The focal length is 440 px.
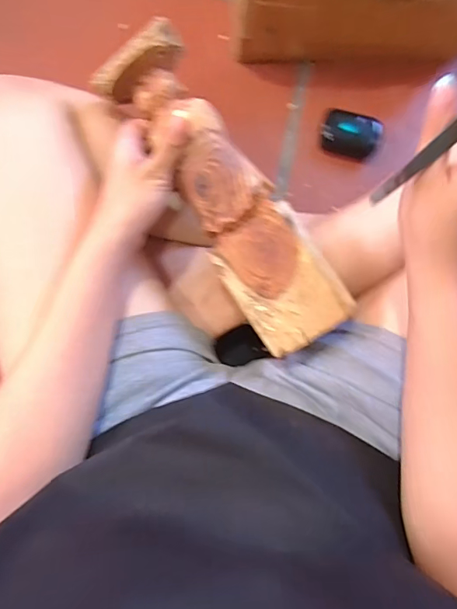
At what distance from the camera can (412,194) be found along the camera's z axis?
305mm

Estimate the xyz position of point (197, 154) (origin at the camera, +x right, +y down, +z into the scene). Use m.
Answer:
(-0.026, -0.127, 0.376)

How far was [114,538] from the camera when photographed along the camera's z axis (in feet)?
0.77

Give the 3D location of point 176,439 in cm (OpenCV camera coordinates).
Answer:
(-3.4, 8.8, 29.0)

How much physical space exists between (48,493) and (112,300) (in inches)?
6.24

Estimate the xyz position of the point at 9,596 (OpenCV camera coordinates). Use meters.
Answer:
(-0.097, 0.130, 0.197)

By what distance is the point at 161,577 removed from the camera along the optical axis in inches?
8.22

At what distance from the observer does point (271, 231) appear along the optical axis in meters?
0.37

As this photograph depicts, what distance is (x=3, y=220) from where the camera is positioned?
40.5 centimetres

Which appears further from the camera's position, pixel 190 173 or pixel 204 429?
pixel 190 173

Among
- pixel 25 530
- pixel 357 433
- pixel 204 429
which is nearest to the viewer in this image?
pixel 25 530

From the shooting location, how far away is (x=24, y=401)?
0.31m

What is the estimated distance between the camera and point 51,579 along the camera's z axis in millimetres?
205

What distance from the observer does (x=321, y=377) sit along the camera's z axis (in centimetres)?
39.9

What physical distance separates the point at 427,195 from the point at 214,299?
23.5 centimetres

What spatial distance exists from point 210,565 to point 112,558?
0.161ft

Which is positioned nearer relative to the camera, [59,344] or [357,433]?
[59,344]

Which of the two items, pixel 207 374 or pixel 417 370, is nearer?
pixel 417 370

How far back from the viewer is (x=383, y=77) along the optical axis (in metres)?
0.62

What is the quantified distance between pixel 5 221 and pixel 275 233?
0.808 ft

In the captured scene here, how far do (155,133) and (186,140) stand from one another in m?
0.05

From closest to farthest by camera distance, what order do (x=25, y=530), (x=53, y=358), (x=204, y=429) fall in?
(x=25, y=530) → (x=204, y=429) → (x=53, y=358)

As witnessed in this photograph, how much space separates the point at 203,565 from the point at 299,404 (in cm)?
17.8
